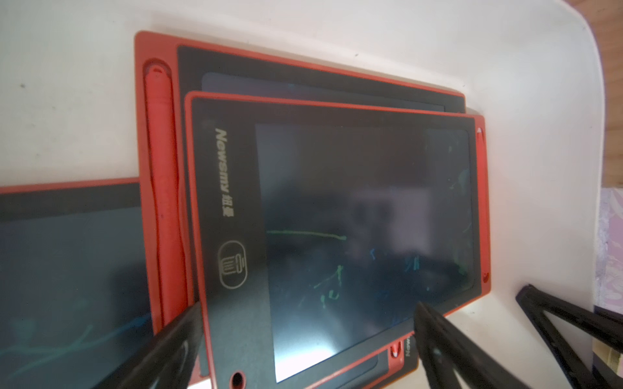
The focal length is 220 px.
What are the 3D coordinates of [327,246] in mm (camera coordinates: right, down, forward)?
(11, 30, 125)

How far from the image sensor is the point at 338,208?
128mm

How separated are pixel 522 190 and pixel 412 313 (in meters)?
0.130

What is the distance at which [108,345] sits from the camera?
3.65 inches

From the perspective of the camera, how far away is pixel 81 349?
8.9 cm

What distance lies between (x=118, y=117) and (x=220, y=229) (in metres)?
0.063

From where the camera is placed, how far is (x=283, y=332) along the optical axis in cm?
11.3

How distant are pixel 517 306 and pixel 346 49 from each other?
24.1 cm

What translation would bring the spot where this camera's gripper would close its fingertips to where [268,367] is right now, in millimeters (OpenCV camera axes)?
(-21, 32, 14)

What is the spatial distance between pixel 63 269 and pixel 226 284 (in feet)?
0.205

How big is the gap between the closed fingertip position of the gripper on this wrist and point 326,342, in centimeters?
4.3

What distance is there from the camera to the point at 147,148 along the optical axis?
0.091m

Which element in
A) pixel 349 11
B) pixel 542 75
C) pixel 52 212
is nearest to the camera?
pixel 52 212

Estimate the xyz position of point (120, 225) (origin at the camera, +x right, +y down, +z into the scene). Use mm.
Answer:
(-81, 14, 94)

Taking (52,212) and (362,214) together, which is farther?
(362,214)

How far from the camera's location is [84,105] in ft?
0.295

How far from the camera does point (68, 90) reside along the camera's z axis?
0.288 ft

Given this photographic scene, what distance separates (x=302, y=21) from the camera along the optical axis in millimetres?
122

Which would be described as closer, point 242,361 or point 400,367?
point 242,361

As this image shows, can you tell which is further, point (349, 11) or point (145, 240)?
point (349, 11)

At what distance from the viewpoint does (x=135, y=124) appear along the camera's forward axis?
97 millimetres

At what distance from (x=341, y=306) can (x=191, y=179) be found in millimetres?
104

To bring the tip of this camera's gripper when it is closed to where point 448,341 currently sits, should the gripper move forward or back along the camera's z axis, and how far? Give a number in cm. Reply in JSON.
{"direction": "back", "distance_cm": 2.2}

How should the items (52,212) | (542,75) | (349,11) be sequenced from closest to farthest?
(52,212) → (349,11) → (542,75)

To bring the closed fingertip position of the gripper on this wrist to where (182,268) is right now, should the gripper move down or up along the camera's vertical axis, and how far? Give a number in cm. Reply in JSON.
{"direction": "up", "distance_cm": 1.9}

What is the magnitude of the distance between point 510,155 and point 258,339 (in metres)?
0.224

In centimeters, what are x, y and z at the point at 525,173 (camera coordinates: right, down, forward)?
(17.2, -1.3, 17.3)
